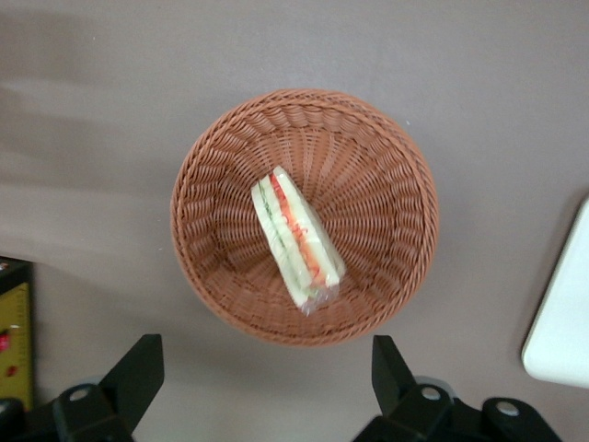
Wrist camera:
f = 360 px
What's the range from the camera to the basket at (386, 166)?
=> 40.1 cm.
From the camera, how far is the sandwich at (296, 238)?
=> 35.2 cm.
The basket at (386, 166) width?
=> 28.9 cm.
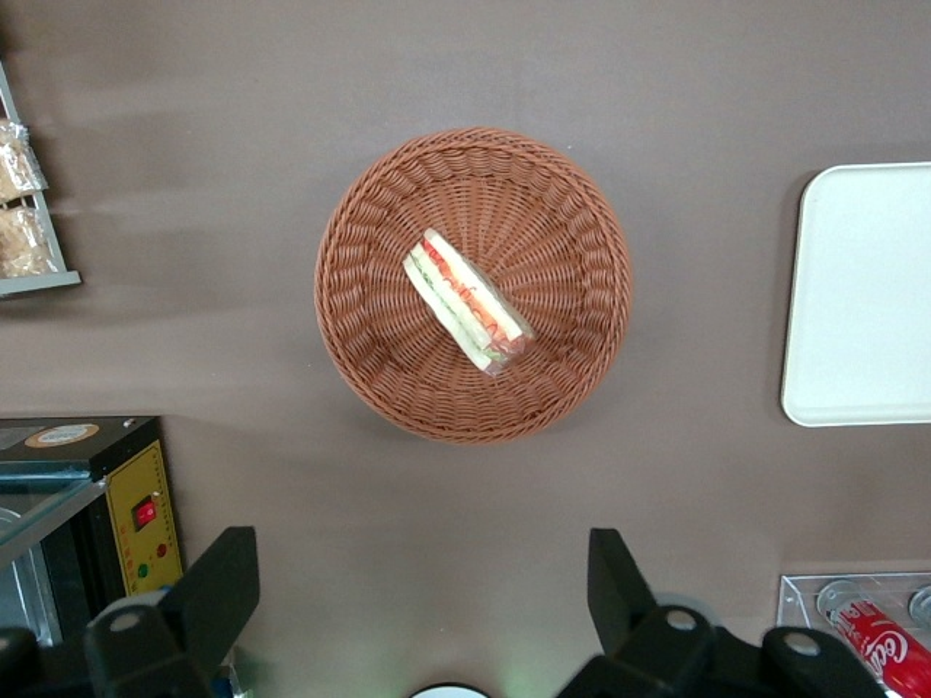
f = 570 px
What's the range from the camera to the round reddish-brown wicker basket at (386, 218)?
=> 54.8 cm.
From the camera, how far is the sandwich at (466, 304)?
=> 48.1 cm.
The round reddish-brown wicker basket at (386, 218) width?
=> 29.2 cm.
